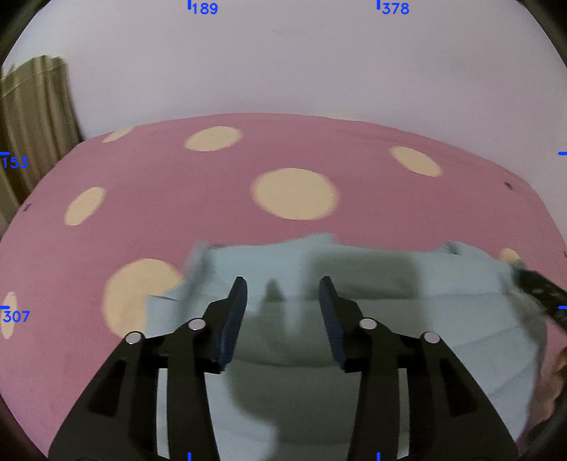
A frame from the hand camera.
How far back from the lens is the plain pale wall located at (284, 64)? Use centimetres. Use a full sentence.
The plain pale wall located at (284, 64) is at a depth of 36.2 centimetres.
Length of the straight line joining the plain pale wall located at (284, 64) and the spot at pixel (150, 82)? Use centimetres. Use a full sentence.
The vector from the plain pale wall located at (284, 64) to the spot at pixel (150, 82) has a length of 34.8 centimetres.
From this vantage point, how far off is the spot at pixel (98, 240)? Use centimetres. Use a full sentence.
Along the camera's viewing axis, the spot at pixel (98, 240) is 21.7 centimetres out.
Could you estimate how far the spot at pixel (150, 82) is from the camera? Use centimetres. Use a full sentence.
The depth at the spot at pixel (150, 82) is 38.8 centimetres.
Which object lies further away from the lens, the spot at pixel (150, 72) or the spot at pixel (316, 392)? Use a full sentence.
In this photo, of the spot at pixel (150, 72) and the spot at pixel (316, 392), the more distant one is the spot at pixel (150, 72).
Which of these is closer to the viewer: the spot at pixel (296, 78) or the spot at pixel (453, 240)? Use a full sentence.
Of the spot at pixel (296, 78) and the spot at pixel (453, 240), the one in front from the camera's view is the spot at pixel (453, 240).
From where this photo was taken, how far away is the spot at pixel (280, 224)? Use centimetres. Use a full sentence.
The z-distance from the camera to the spot at pixel (280, 224) is 24.3 centimetres.
